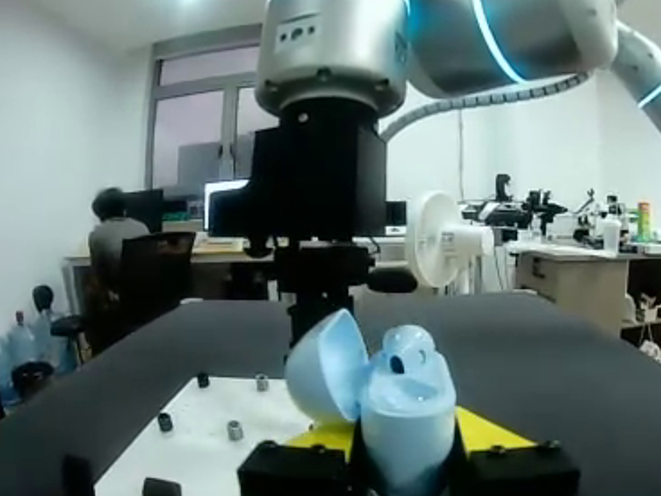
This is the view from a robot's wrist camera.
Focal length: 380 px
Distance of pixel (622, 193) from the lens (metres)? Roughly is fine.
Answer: About 2.43 m from the camera.
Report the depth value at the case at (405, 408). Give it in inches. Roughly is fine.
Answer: About 4 in.
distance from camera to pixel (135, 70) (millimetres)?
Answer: It's 2867 mm away.
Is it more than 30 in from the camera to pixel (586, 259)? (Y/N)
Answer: Y
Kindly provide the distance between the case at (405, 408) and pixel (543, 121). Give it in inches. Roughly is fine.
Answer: ~118 in
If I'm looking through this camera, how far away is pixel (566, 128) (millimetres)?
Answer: 2418 mm or so.
